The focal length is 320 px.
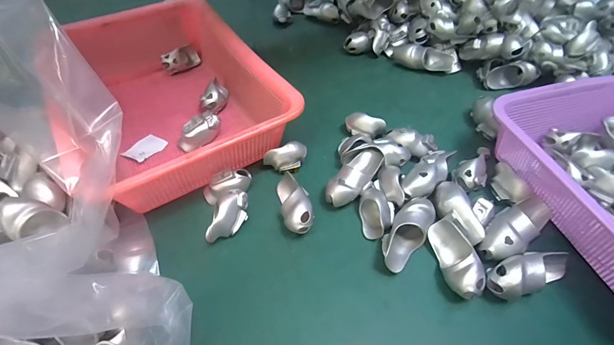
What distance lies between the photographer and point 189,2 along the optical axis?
0.528 m

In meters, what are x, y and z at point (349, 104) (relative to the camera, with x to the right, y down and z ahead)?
(0.068, -0.110, 0.520)

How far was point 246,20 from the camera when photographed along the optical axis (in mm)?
663

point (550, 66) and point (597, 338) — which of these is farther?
point (550, 66)

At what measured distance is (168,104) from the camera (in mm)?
495

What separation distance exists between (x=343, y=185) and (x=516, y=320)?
215 mm

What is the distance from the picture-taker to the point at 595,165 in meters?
0.392

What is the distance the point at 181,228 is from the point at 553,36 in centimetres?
61.0

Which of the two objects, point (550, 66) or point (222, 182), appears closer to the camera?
point (222, 182)

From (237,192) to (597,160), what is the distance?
442 mm

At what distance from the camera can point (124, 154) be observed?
0.434 m

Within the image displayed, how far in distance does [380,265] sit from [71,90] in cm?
33.9

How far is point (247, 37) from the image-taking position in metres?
0.628

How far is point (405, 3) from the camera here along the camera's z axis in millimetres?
581

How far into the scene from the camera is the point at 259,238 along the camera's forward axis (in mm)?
369

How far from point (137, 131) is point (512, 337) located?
1.681 feet

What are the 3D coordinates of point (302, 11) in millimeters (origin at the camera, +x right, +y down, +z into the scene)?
(-10, -338, 680)

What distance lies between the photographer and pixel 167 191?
1.220 ft

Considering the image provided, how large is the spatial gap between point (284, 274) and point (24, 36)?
31.6 cm

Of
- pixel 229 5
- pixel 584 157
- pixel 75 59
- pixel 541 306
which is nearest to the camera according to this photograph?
pixel 75 59

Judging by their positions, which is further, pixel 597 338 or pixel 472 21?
pixel 472 21

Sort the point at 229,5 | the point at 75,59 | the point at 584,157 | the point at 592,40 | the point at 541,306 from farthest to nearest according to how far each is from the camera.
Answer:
the point at 229,5 > the point at 592,40 > the point at 584,157 > the point at 541,306 > the point at 75,59

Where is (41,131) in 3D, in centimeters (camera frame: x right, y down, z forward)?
(-28.3, -4.4, 34.6)
